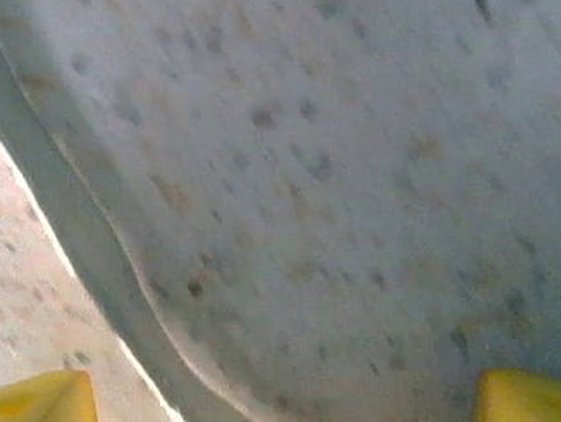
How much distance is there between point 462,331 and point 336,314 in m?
0.02

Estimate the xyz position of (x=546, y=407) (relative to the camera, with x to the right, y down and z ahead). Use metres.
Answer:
(0.030, 0.022, 0.079)

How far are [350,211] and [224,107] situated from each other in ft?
0.07

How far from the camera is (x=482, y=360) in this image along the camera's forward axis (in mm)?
98

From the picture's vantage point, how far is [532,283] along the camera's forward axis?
3.67 inches

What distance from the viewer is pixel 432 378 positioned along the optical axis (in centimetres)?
10.0

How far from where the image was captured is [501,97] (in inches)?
3.32

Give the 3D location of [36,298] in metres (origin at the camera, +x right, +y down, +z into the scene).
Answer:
(-0.037, 0.013, 0.102)

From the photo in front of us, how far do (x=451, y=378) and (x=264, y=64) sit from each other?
5.3 cm

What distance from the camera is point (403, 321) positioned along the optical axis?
0.10m

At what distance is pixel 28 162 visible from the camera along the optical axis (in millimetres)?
94

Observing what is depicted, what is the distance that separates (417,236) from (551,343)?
0.03m

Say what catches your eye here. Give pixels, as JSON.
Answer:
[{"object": "limp loose lace strand", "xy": [64, 207]}]

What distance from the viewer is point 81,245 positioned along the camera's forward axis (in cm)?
9.8

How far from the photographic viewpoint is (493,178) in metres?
0.09

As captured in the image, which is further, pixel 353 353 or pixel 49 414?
pixel 353 353
